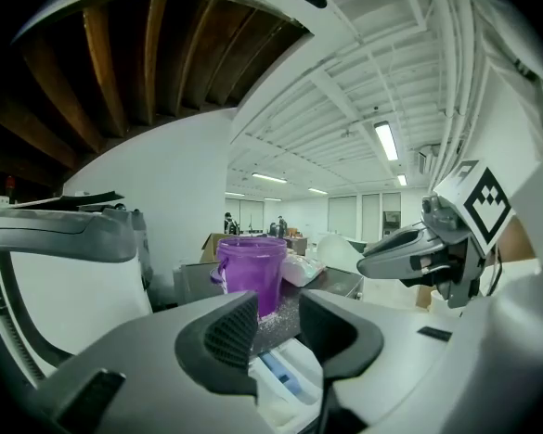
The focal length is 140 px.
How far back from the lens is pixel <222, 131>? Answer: 158.3 cm
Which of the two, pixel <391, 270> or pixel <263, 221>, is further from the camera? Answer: pixel <263, 221>
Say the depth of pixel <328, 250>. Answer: 17.7 cm
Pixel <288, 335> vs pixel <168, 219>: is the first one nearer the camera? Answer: yep
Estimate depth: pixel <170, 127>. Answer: 115.9 cm
